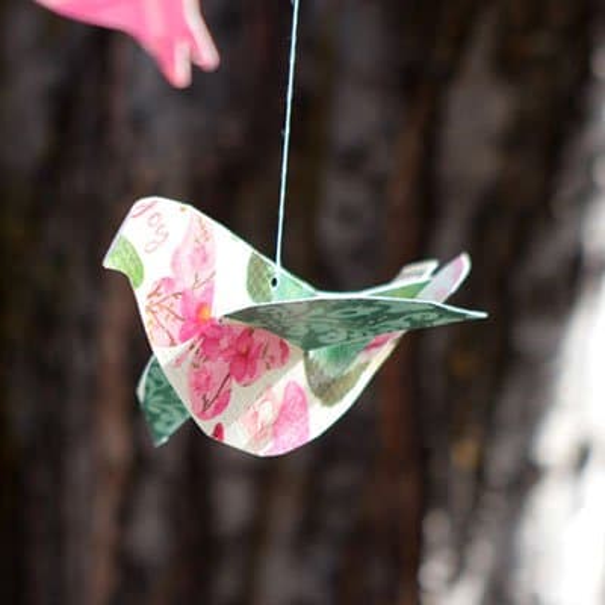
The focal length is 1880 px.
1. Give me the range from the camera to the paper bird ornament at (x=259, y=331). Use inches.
20.3
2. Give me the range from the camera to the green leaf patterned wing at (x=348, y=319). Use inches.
18.9
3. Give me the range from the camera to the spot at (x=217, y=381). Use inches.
19.9
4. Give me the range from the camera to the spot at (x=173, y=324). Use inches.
19.6
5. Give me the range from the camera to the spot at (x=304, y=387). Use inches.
20.4
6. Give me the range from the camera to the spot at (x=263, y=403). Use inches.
20.2
